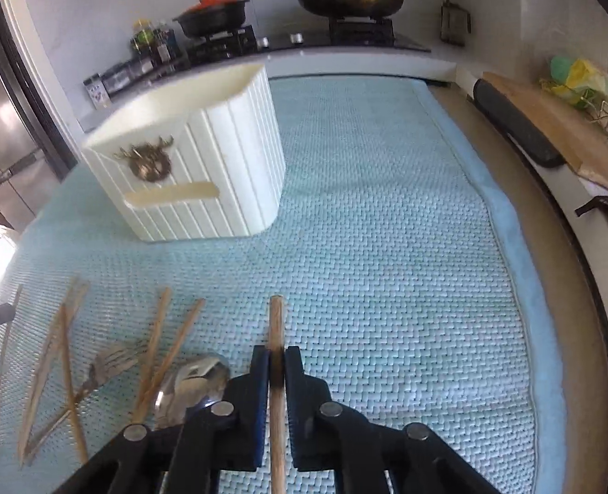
- What's the range from the camera to the spoon seen at (192, 384)? A rough figure will do. Say it as you would aloud.
- Sixteen centimetres.
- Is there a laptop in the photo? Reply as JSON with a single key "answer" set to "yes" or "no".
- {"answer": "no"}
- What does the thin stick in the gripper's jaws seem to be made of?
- It seems to be made of wood.
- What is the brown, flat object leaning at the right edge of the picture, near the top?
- It looks like a wooden cutting board.
- How far is the spoon seen at (192, 384) from the holder seen at (196, 158)? A rough figure will do. Say it as you would aloud.
- Fifteen centimetres.
- How far from the camera would you say the fork seen at (110, 365) is? A rough figure will do. Say it as you would aloud.
- Seventeen centimetres.
